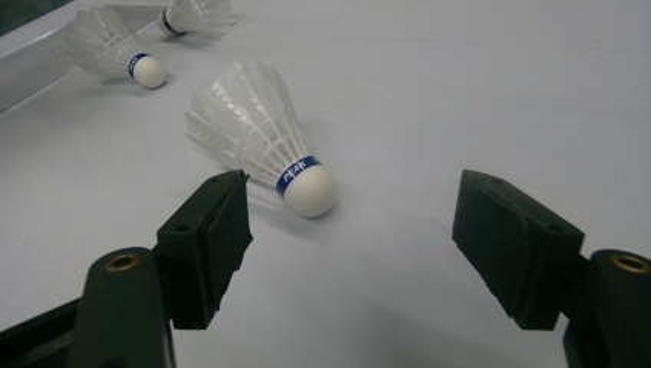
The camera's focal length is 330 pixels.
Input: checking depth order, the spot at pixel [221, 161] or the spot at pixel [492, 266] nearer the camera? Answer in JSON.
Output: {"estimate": "spot at pixel [492, 266]"}
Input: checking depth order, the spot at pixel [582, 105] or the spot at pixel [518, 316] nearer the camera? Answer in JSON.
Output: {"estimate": "spot at pixel [518, 316]"}
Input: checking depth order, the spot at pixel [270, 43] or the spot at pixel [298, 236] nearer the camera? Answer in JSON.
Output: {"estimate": "spot at pixel [298, 236]"}
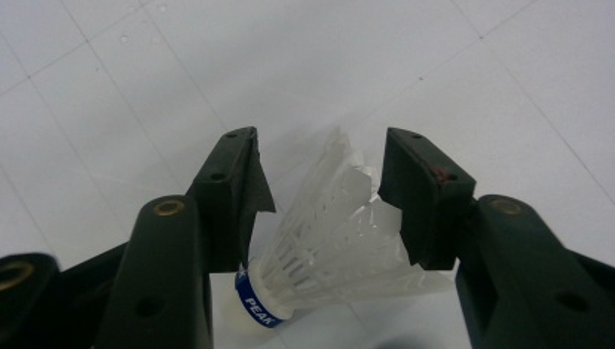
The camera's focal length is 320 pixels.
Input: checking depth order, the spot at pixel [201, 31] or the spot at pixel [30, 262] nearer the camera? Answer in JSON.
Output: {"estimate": "spot at pixel [30, 262]"}
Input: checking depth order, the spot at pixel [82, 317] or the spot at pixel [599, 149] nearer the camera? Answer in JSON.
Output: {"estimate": "spot at pixel [82, 317]"}
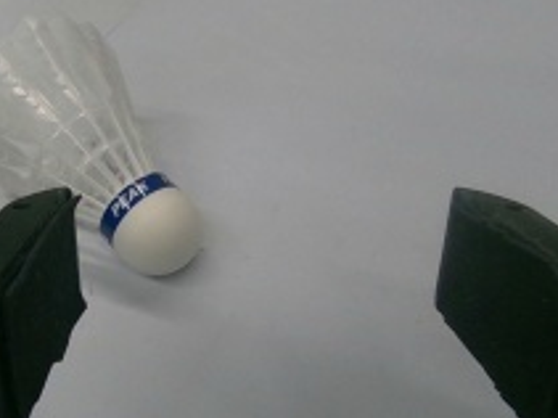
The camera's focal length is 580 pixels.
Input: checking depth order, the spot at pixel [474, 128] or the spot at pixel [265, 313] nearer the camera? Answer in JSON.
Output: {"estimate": "spot at pixel [265, 313]"}
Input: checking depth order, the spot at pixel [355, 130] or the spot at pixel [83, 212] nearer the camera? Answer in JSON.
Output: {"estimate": "spot at pixel [83, 212]"}
